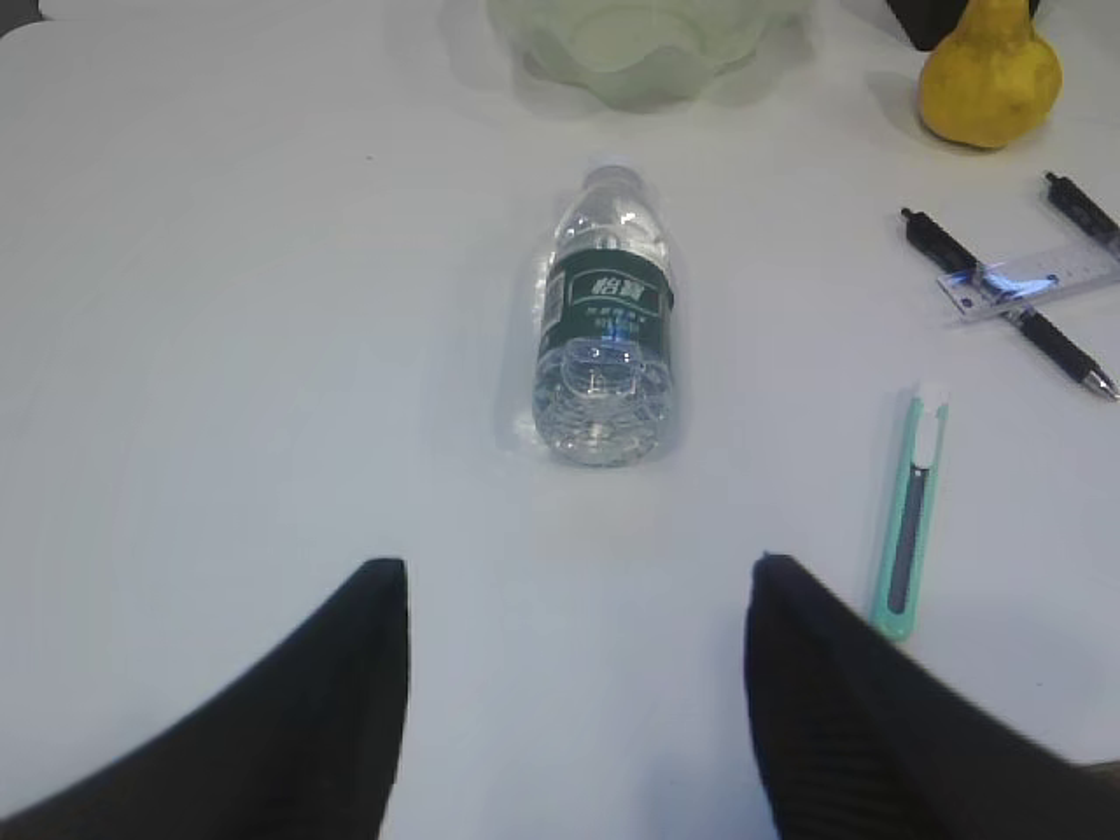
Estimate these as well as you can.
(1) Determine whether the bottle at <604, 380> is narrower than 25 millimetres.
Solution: no
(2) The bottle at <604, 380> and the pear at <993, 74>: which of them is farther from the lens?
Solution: the pear
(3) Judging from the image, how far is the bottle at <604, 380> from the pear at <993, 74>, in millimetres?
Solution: 303 millimetres
